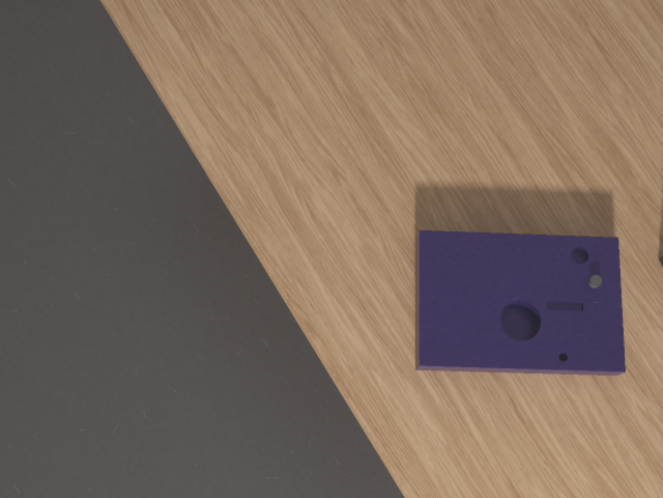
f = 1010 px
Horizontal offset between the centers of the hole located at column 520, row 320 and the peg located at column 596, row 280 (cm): 8.6
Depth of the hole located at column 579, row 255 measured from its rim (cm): 0.9
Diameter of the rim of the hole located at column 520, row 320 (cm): 4.1
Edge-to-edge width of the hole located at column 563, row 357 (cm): 0.9
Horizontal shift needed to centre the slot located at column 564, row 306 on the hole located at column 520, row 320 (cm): 4.8
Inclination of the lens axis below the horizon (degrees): 75
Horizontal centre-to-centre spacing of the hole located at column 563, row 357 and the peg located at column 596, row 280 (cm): 8.4
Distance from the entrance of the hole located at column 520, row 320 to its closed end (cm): 2.1
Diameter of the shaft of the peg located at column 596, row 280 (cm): 1.1
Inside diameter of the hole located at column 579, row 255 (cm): 1.8
